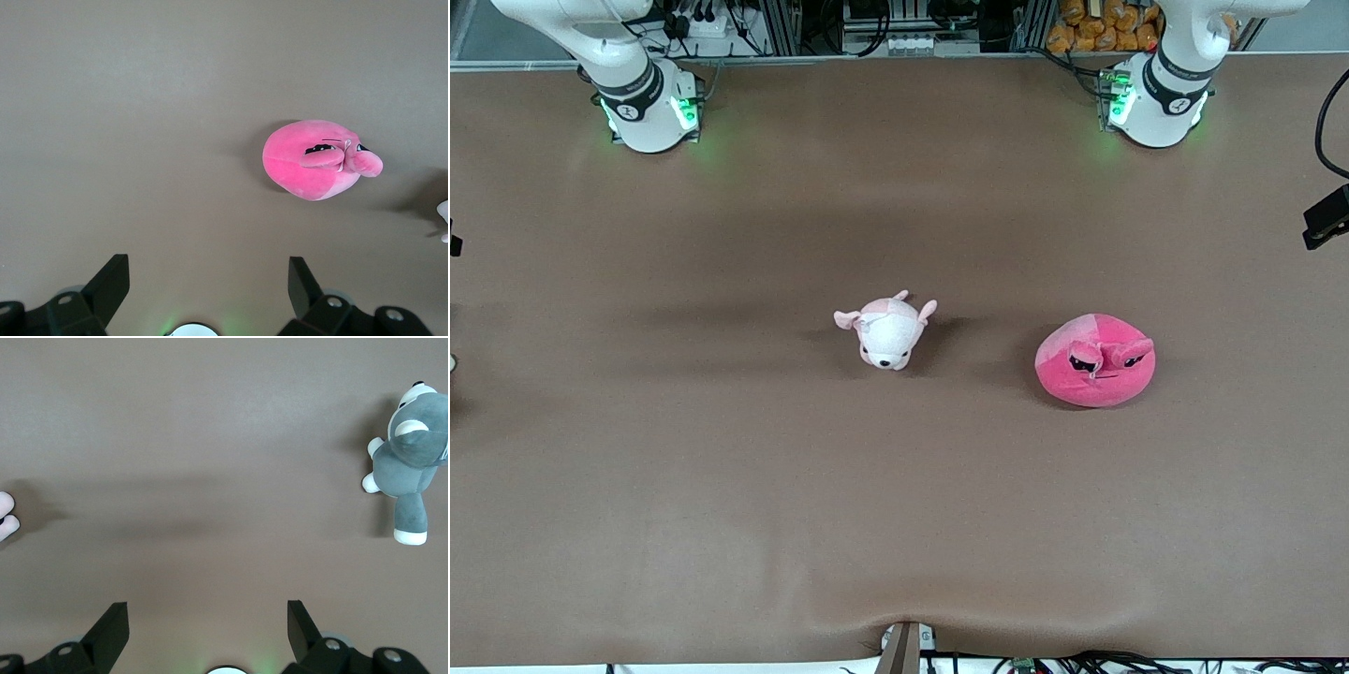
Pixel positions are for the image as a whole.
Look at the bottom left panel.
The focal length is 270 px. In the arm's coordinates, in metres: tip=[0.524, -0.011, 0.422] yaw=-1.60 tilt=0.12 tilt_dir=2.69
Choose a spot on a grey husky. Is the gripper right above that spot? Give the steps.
Grey husky: pixel (410, 460)
Going straight down, the gripper lands at: (228, 489)
Error right in the picture ≈ 0.300 m
Error up in the picture ≈ 0.067 m
Picture right, in the arm's axes = (cos(yaw), sin(yaw)) = (cos(-1.60), sin(-1.60)) = (-0.029, -1.000)
Picture up, in the arm's axes = (-sin(yaw), cos(yaw)) = (1.000, -0.029)
Move = error right × picture right + error up × picture up = 0.300 × (-0.029, -1.000) + 0.067 × (1.000, -0.029) = (0.058, -0.302) m
New position = tip + move = (0.524, -0.011) + (0.058, -0.302) = (0.582, -0.313) m
Length of the move = √(0.058² + (-0.302)²) = 0.308 m
Lined up (within 0.02 m)? 0.308 ≥ 0.02, so no
